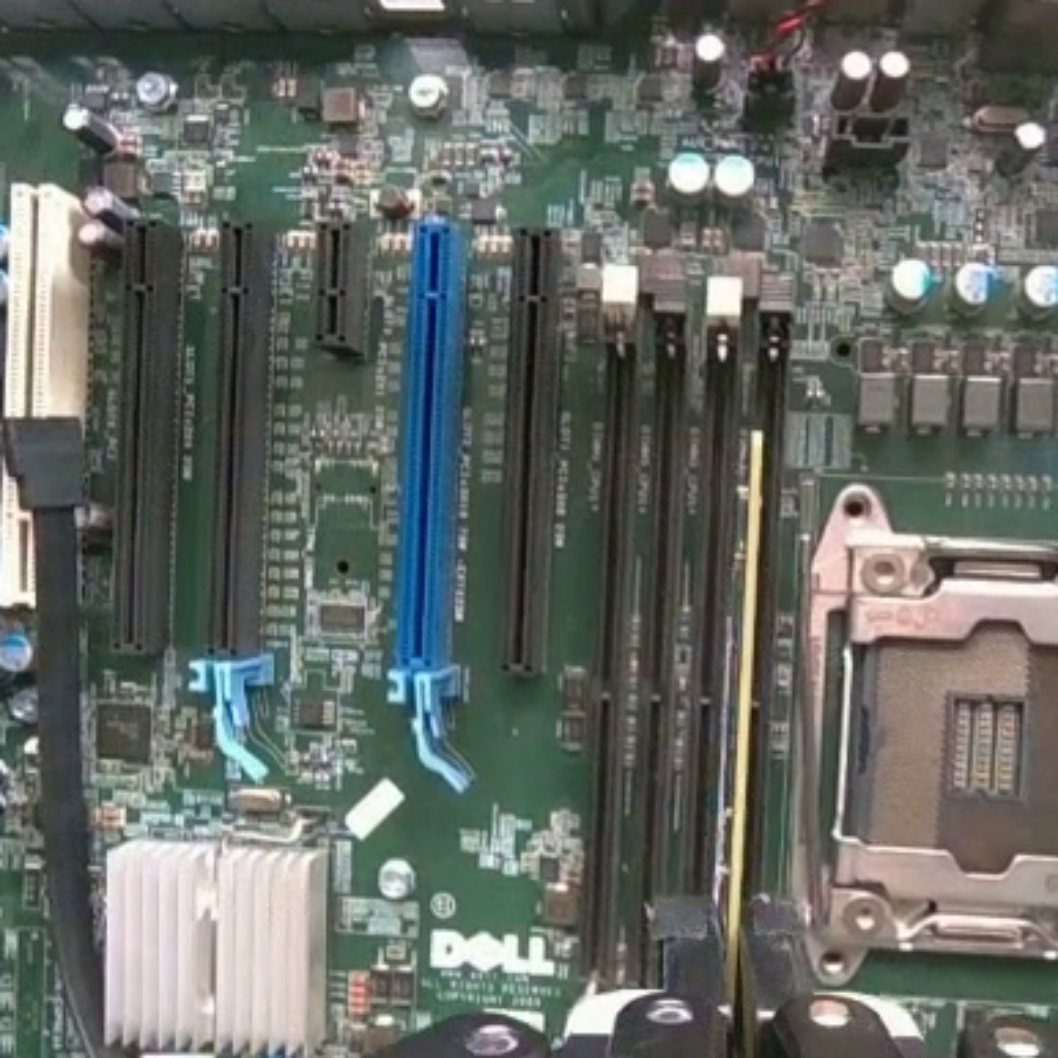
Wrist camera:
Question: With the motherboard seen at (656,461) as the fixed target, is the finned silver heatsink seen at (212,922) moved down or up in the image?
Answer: up

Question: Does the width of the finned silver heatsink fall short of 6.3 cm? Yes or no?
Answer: yes

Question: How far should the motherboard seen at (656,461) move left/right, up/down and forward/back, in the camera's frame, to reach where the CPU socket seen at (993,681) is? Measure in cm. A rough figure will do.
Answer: 7 cm right / 4 cm down / 0 cm back

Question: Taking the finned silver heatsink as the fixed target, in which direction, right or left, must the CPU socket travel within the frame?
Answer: left

